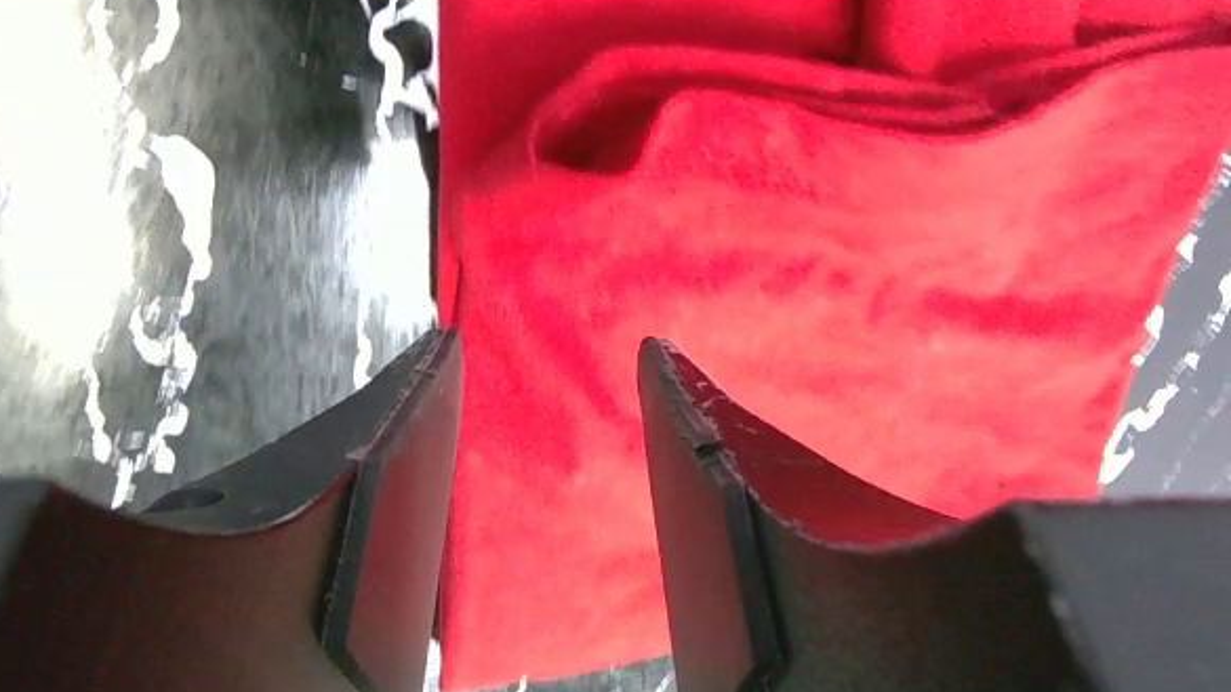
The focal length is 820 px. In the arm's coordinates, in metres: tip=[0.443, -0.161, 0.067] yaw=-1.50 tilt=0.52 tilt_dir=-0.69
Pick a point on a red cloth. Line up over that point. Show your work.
Red cloth: at (836, 68)
Spot straight below the gripper: (479, 240)
Offset right in the picture ≈ 0.078 m
Offset up in the picture ≈ 0.038 m
Picture right, in the arm's axes = (cos(yaw), sin(yaw)) = (cos(-1.50), sin(-1.50)) = (0.071, -0.997)
Picture up, in the arm's axes = (-sin(yaw), cos(yaw)) = (0.997, 0.071)
Move = offset right * picture right + offset up * picture up = 0.078 * (0.071, -0.997) + 0.038 * (0.997, 0.071) = (0.043, -0.075) m
New position = tip + move = (0.443, -0.161) + (0.043, -0.075) = (0.486, -0.236) m
Distance to move = sqrt(0.043^2 + (-0.075)^2) = 0.086 m
Already lined up (within 0.02 m)? 0.086 >= 0.02, so no
